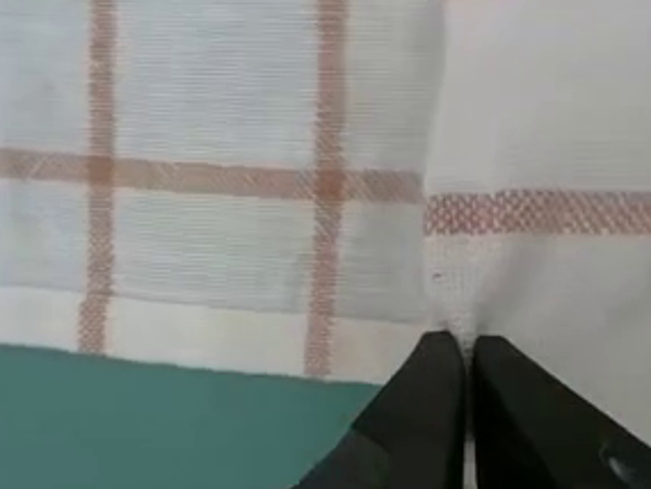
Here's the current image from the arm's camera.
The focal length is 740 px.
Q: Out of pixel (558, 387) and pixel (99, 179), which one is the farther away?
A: I'd go with pixel (99, 179).
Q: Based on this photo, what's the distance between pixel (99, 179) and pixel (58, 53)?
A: Around 31 mm, point to point.
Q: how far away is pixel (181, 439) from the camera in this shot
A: Somewhere near 179 mm.
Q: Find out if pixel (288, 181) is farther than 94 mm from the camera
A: Yes.
